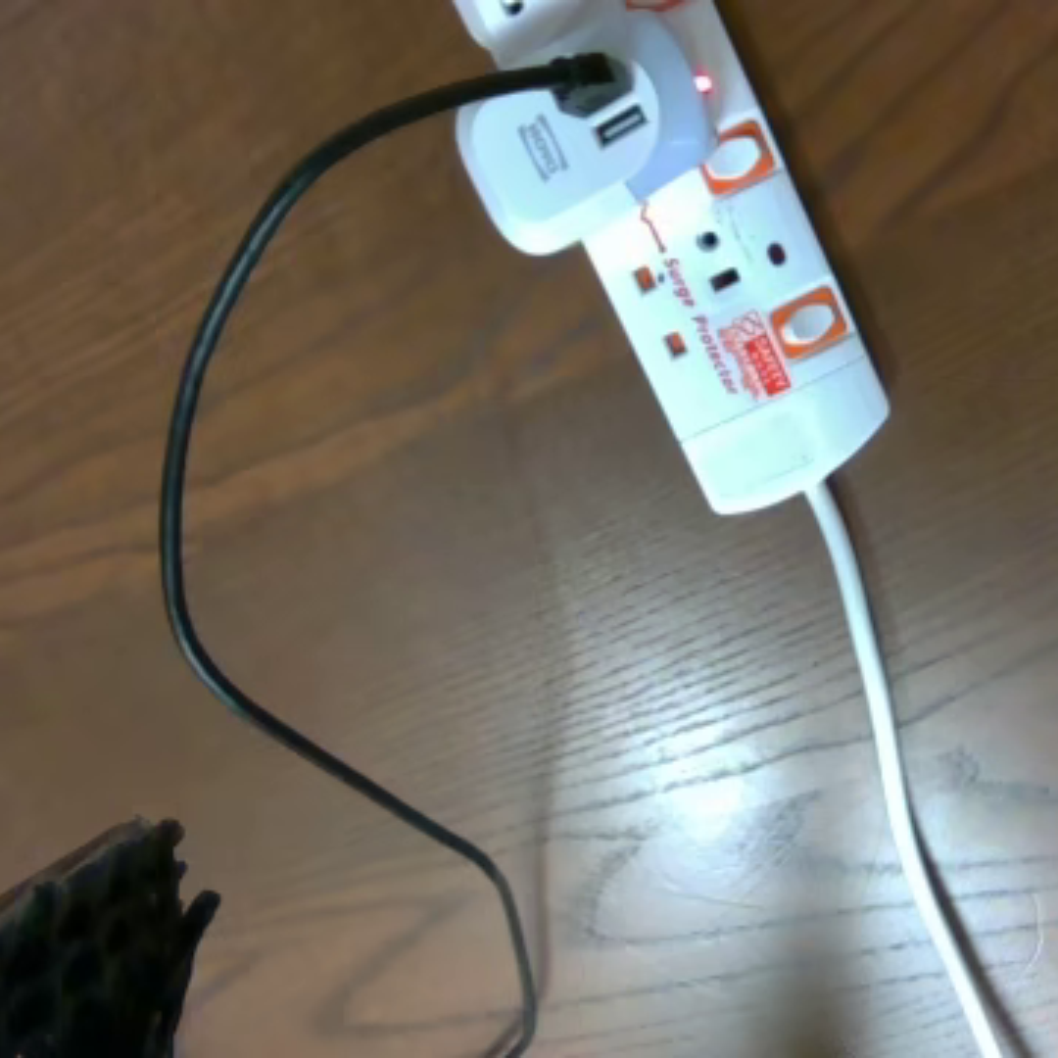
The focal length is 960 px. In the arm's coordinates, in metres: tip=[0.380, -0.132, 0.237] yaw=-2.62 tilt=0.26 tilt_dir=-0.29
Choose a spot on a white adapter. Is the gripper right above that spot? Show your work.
White adapter: at (656, 180)
Where the gripper would land: (743, 469)
Gap right in the image ≈ -0.025 m
Gap up in the image ≈ 0.086 m
Image right, in the arm's axes = (cos(yaw), sin(yaw)) = (cos(-2.62), sin(-2.62)) = (-0.867, -0.498)
Image up, in the arm's axes = (-sin(yaw), cos(yaw)) = (0.498, -0.867)
Move = gap right * image right + gap up * image up = -0.025 * (-0.867, -0.498) + 0.086 * (0.498, -0.867) = (0.065, -0.062) m
New position = tip + move = (0.380, -0.132) + (0.065, -0.062) = (0.445, -0.194) m
Distance to move = sqrt(0.065^2 + (-0.062)^2) = 0.090 m
Lined up (within 0.02 m)? 0.090 >= 0.02, so no
